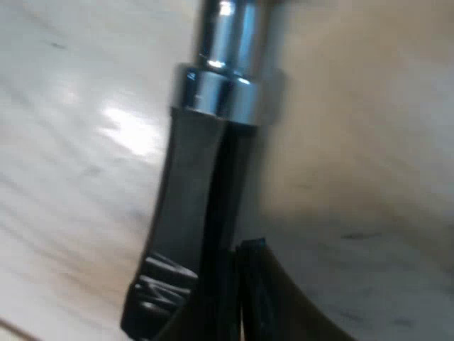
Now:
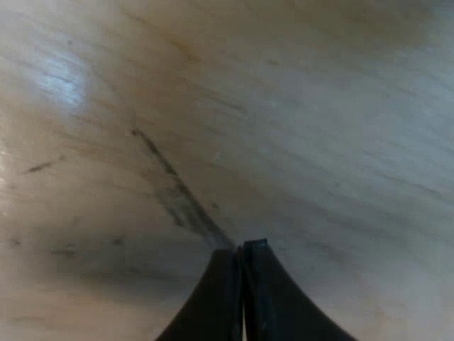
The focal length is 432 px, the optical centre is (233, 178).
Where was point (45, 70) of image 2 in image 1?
[400, 160]
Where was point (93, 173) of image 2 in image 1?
[409, 262]
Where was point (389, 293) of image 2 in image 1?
out of view
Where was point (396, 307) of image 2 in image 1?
out of view
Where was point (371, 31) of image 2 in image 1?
out of view
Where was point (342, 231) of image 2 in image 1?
out of view
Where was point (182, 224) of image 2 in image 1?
out of view
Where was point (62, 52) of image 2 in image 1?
[421, 147]
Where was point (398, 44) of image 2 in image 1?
out of view
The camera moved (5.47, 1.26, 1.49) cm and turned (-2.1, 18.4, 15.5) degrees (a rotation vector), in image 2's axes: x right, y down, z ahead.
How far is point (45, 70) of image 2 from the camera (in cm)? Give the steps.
Match in image 1: (400, 160)
Lens distortion: small
Corrected for the turn = (400, 160) rotated by (2.1, -18.4, -15.5) degrees = (243, 123)
Disparity in x = 243 - 45 = 198 px
Pixels from centre = 243 - 233 = 10 px
Depth = (focal length * move right - pixels from centre * move ahead) / disparity = (432 * 5.47 - 10 * 1.49) / 198 = (2363.04 - 14.9) / 198 = 2348.14 / 198 = 11.9 cm
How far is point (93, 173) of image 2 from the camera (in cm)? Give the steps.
Match in image 1: (409, 262)
Lens distortion: small
Corrected for the turn = (409, 262) rotated by (2.1, -18.4, -15.5) degrees = (275, 212)
Disparity in x = 275 - 93 = 182 px
Pixels from centre = 275 - 233 = 42 px
Depth = (focal length * move right - pixels from centre * move ahead) / disparity = (432 * 5.47 - 42 * 1.49) / 182 = (2363.04 - 62.58) / 182 = 2300.46 / 182 = 12.6 cm
